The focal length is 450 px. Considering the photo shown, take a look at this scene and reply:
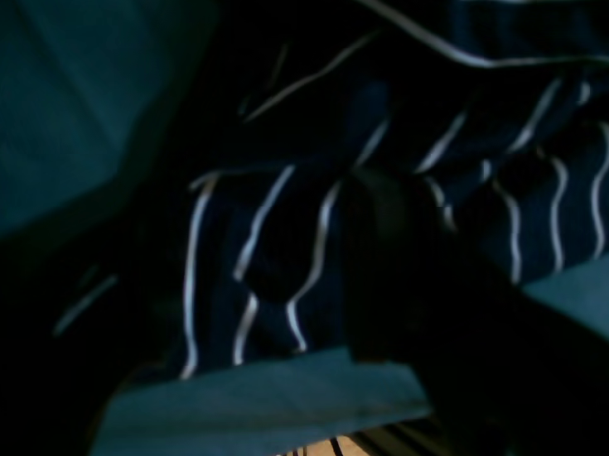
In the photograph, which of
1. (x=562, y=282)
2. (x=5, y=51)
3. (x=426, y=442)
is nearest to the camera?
(x=5, y=51)

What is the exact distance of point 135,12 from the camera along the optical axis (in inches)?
6.55

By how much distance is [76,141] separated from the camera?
158mm

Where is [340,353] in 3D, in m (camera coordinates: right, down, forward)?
(0.015, 0.055, 0.195)

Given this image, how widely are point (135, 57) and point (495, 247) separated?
0.535 ft

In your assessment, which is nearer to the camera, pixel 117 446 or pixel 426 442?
pixel 117 446

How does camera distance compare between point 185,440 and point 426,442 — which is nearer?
point 185,440

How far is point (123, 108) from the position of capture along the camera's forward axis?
0.539 feet

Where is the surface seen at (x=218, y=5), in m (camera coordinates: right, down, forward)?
(-0.034, -0.087, 0.177)

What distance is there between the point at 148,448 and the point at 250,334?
6.1 cm

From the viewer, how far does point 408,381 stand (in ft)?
0.683

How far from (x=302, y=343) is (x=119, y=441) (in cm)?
7.8

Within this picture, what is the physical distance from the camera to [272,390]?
0.185m

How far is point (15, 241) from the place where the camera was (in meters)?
0.150

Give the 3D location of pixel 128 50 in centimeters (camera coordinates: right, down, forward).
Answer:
(-6.5, -6.6, 16.5)

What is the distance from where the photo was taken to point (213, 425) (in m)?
0.177

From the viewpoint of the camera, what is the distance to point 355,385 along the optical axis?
199 millimetres

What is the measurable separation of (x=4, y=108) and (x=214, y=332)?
10.6 centimetres

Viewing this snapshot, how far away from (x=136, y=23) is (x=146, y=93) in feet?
0.085

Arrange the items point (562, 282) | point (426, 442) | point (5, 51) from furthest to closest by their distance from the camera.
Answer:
point (426, 442), point (562, 282), point (5, 51)

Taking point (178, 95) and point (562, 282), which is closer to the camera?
point (178, 95)

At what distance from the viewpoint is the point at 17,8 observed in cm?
15.2

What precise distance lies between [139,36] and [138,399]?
0.449 ft
